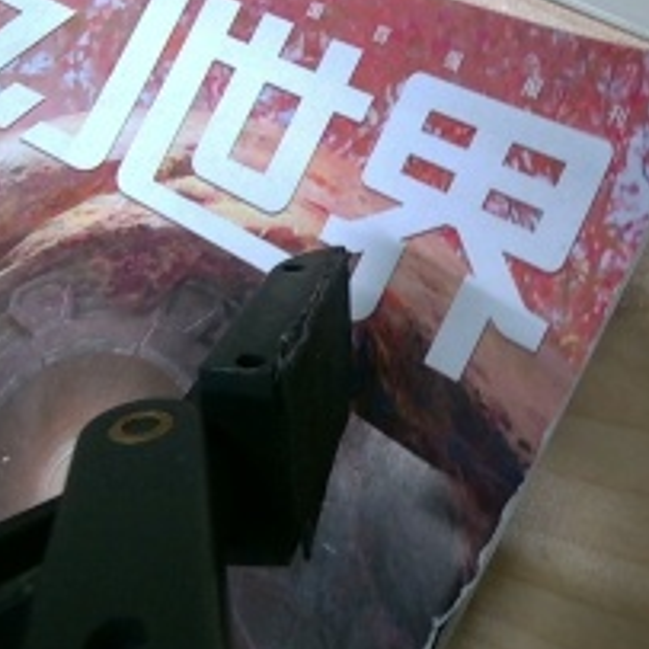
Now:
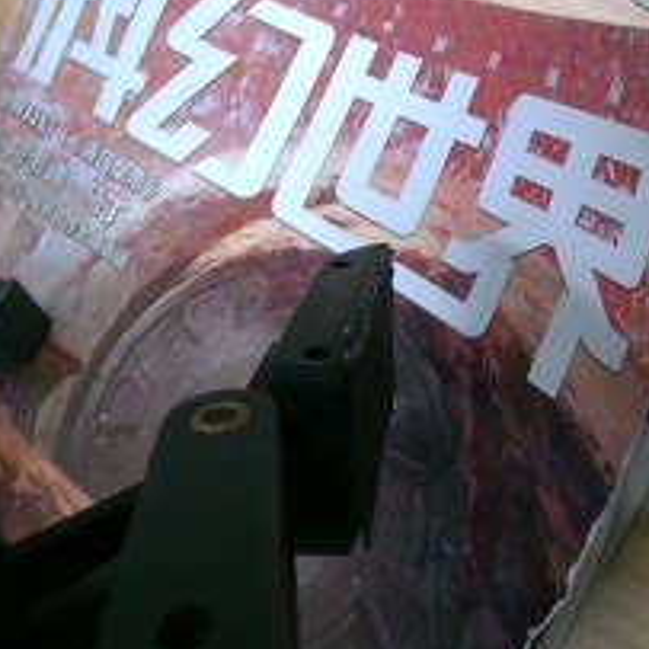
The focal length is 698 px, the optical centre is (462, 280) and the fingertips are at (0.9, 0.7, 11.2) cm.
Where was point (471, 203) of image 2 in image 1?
[354, 179]
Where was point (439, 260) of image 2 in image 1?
[315, 238]
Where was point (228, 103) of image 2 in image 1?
[65, 63]
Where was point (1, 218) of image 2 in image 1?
out of view
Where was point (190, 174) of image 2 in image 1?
[17, 141]
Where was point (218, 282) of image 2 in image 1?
[52, 266]
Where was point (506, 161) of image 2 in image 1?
[397, 138]
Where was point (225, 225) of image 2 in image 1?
[60, 200]
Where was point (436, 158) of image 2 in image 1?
[311, 130]
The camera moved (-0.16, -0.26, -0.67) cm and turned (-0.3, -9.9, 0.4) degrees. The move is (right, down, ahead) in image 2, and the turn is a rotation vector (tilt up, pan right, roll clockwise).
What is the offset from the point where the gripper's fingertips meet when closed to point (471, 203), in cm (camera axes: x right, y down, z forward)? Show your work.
Match in image 1: (354, 179)
Lens distortion: small
Corrected for the turn = (354, 179) rotated by (0.3, 9.9, -0.4) degrees = (475, 177)
Shift in y = 177 - 203 = -26 px
Pixels from centre = 177 - 280 = -103 px
Depth = (focal length · move down - pixels from centre · move ahead) / shift = (698 · (-0.26) - (-103) · (-0.67)) / (-26) = (-181.48 - 69.01) / (-26) = -250.49 / (-26) = 9.6 cm
Right of the camera = (x - centre x) · depth / focal length = (471 - 462) · 9.6 / 698 = 0.1 cm
Down from the camera = (y - centre y) · depth / focal length = (203 - 280) · 9.6 / 698 = -1.1 cm
From the fingertips = (right, down, depth) - fingertips = (0.1, -1.1, 9.6) - (0.9, 0.7, 11.2) = (-0.8, -1.8, -1.6) cm
Between the fingers? no
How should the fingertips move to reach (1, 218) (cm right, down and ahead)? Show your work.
Match in image 1: out of view, so can't triangulate
Estimated depth ≈ 16.8 cm
Right of the camera = (x - centre x) · depth / focal length = (1 - 462) · 16.8 / 698 = -11.1 cm
Down from the camera = (y - centre y) · depth / focal length = (218 - 280) · 16.8 / 698 = -1.5 cm
From the fingertips = (right, down, depth) - fingertips = (-11.1, -1.5, 16.8) - (0.9, 0.7, 11.2) = (-12.0, -2.2, 5.6) cm
Between the fingers? no
